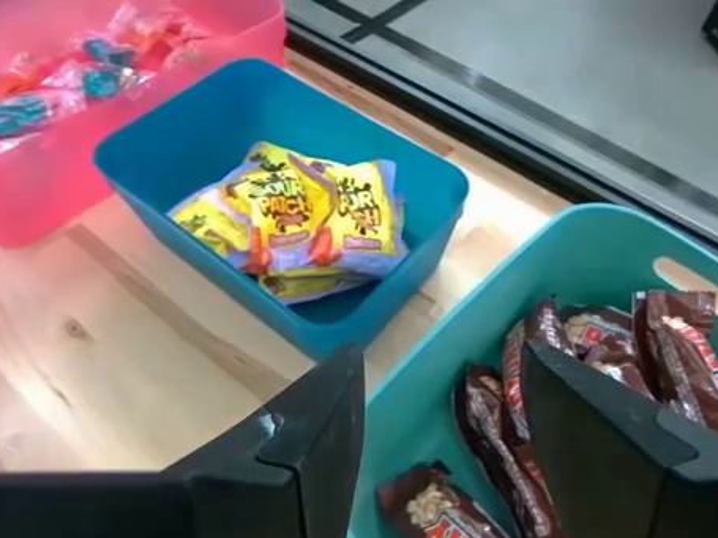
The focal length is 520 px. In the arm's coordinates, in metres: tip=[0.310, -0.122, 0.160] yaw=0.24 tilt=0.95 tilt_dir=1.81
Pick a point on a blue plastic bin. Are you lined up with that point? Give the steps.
Blue plastic bin: at (177, 149)
Going straight down, the gripper lands at: (430, 511)
Error right in the picture ≈ -0.158 m
Error up in the picture ≈ 0.205 m
Picture right, in the arm's axes = (cos(yaw), sin(yaw)) = (cos(0.24), sin(0.24)) = (0.971, 0.238)
Picture up, in the arm's axes = (-sin(yaw), cos(yaw)) = (-0.238, 0.971)
Move = error right * picture right + error up * picture up = -0.158 * (0.971, 0.238) + 0.205 * (-0.238, 0.971) = (-0.202, 0.161) m
New position = tip + move = (0.310, -0.122) + (-0.202, 0.161) = (0.108, 0.039) m
Length of the move = sqrt((-0.202)^2 + 0.161^2) = 0.258 m
Lined up (within 0.02 m)? 0.258 >= 0.02, so no
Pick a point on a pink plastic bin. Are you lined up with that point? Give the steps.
Pink plastic bin: at (19, 191)
Going straight down, the gripper lands at: (430, 511)
Error right in the picture ≈ -0.240 m
Error up in the picture ≈ 0.166 m
Picture right, in the arm's axes = (cos(yaw), sin(yaw)) = (cos(0.24), sin(0.24)) = (0.971, 0.238)
Picture up, in the arm's axes = (-sin(yaw), cos(yaw)) = (-0.238, 0.971)
Move = error right * picture right + error up * picture up = -0.240 * (0.971, 0.238) + 0.166 * (-0.238, 0.971) = (-0.273, 0.104) m
New position = tip + move = (0.310, -0.122) + (-0.273, 0.104) = (0.037, -0.018) m
Length of the move = sqrt((-0.273)^2 + 0.104^2) = 0.292 m
Lined up (within 0.02 m)? 0.292 >= 0.02, so no
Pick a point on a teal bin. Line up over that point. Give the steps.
Teal bin: at (587, 259)
Going straight down, the gripper lands at: (430, 511)
Error right in the picture ≈ 0.086 m
Error up in the picture ≈ 0.120 m
Picture right, in the arm's axes = (cos(yaw), sin(yaw)) = (cos(0.24), sin(0.24)) = (0.971, 0.238)
Picture up, in the arm's axes = (-sin(yaw), cos(yaw)) = (-0.238, 0.971)
Move = error right * picture right + error up * picture up = 0.086 * (0.971, 0.238) + 0.120 * (-0.238, 0.971) = (0.055, 0.137) m
New position = tip + move = (0.310, -0.122) + (0.055, 0.137) = (0.365, 0.015) m
Length of the move = sqrt(0.055^2 + 0.137^2) = 0.148 m
Already lined up (within 0.02 m)? 0.148 >= 0.02, so no
